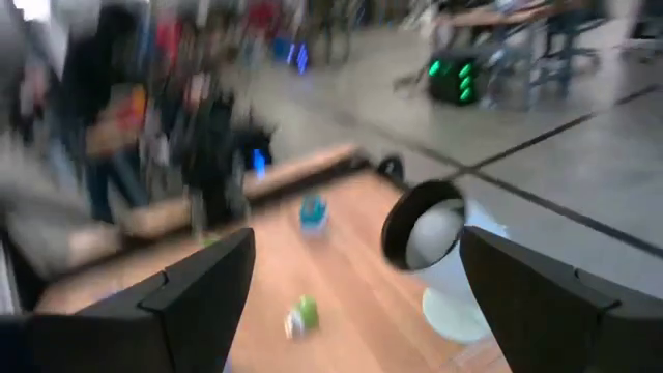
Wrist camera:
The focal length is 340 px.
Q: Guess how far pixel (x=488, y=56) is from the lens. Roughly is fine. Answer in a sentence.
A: The camera sees pixel (x=488, y=56) at a depth of 124 in.
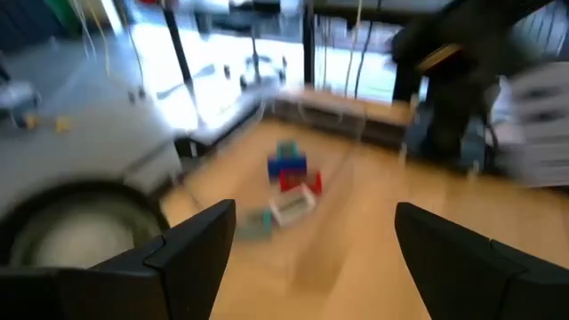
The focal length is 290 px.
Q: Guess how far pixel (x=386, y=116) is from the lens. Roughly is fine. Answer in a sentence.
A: The camera sees pixel (x=386, y=116) at a depth of 23 in.
